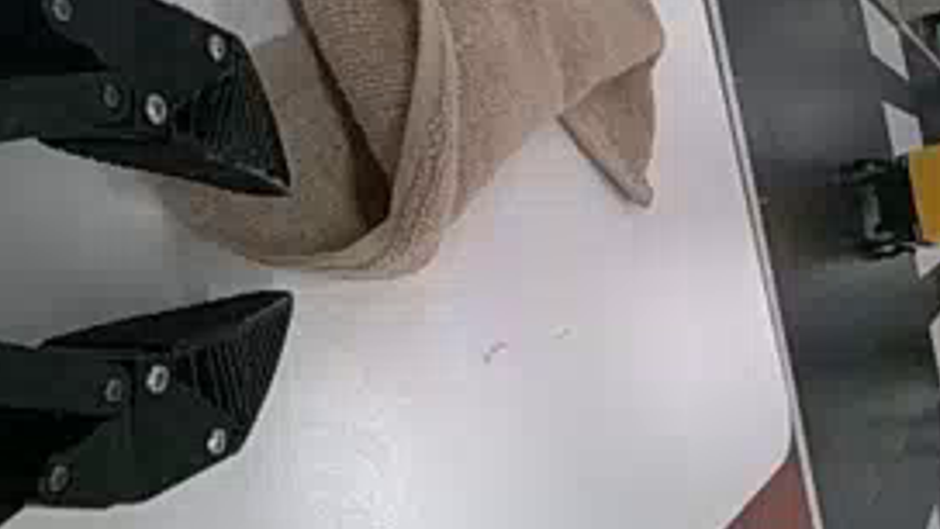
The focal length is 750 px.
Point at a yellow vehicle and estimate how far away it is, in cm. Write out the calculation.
Position in the image: (931, 191)
Edge pixels: (916, 152), (935, 243)
Size in pixels = sqrt((935 - 916)^2 + (243 - 152)^2) = 93 px
True size: about 54.2 cm
Distance from the camera = focal length * true size / size in pixels = 750 * 54.2 / 93 = 437.1 cm
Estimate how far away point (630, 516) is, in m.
0.35
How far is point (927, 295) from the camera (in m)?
6.32
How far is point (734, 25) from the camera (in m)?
3.34
